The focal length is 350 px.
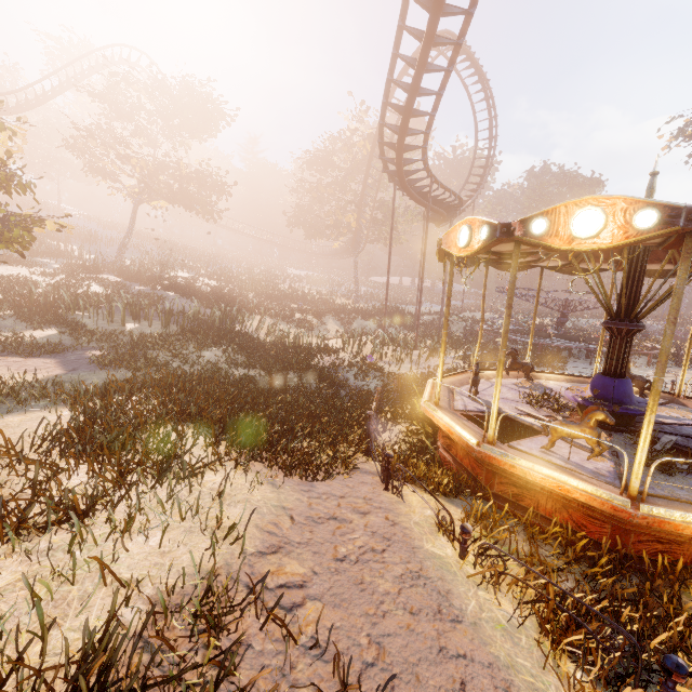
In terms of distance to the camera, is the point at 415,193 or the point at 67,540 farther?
the point at 415,193

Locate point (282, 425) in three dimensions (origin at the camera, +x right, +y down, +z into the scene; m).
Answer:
(-1.40, 1.76, 7.67)

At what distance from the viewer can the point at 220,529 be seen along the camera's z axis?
4.04 meters

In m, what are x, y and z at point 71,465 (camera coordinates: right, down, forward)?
(-3.79, 1.65, 4.79)

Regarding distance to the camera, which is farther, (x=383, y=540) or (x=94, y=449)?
(x=94, y=449)

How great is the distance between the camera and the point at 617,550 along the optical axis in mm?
4859

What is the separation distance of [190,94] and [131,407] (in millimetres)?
28032

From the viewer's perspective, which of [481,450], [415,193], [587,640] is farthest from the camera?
[415,193]

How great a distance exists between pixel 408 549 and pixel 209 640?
250 cm

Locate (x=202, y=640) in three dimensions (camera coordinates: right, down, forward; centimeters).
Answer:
(-115, 237, 278)

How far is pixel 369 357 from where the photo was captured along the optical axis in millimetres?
14477

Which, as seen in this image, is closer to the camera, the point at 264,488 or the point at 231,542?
the point at 231,542

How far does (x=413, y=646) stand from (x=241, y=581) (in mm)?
1693

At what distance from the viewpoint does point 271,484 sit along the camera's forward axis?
5.32 meters

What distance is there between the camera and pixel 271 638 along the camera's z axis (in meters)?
2.91

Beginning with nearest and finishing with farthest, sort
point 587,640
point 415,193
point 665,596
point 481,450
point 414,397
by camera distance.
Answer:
point 587,640
point 665,596
point 481,450
point 414,397
point 415,193

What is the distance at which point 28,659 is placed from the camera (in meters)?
2.28

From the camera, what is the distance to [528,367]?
1028 centimetres

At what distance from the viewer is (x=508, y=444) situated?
6086 millimetres

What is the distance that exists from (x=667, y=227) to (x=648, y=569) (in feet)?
14.7

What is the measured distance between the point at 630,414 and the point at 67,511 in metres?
9.11

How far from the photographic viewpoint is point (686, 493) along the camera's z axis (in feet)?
16.1

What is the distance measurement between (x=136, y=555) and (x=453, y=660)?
3102mm
